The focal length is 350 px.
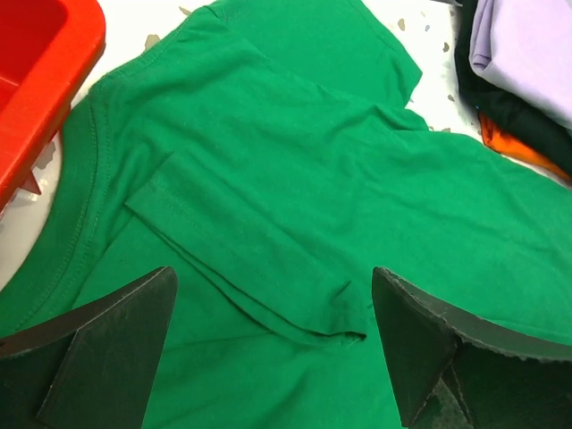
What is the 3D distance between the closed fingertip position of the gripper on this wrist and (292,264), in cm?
9.4

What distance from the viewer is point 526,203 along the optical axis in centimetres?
41.0

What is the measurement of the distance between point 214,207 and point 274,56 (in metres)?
0.14

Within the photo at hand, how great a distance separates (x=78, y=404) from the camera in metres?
0.08

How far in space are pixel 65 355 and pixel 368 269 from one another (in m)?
0.23

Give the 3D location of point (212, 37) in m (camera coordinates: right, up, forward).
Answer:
(-0.058, 0.132, 0.252)

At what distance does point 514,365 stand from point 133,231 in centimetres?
19.3

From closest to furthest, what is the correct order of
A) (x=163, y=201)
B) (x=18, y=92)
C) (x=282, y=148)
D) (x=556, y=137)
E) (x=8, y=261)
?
1. (x=18, y=92)
2. (x=8, y=261)
3. (x=163, y=201)
4. (x=282, y=148)
5. (x=556, y=137)

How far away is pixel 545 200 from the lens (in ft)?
1.43

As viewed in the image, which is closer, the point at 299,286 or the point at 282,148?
the point at 299,286

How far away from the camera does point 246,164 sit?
0.24m

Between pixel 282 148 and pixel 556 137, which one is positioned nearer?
pixel 282 148

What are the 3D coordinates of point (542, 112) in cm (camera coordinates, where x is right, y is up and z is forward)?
(27.7, 11.7, 38.1)

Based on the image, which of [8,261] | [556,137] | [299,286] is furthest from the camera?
[556,137]

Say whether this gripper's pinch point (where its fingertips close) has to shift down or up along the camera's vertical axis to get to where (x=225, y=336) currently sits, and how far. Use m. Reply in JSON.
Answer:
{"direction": "down", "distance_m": 0.047}

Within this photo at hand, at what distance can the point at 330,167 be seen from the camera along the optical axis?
28.0 centimetres

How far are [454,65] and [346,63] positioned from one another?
0.18m

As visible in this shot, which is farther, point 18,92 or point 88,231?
point 88,231

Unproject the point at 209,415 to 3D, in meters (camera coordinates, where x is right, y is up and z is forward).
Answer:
(-0.046, -0.111, 0.194)

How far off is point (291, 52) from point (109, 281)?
0.23 m

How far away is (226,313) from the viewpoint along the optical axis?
21.2 centimetres

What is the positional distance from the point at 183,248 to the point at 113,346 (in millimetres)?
118

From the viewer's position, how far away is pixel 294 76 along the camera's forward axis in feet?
0.94

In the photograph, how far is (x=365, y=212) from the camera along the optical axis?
0.29m

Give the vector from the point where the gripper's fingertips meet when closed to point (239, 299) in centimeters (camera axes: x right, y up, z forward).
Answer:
(-2.4, -2.7, 6.9)

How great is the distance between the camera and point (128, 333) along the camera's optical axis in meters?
0.10

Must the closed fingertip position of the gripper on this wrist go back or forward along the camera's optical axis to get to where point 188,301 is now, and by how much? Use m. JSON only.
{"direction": "forward", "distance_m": 0.056}
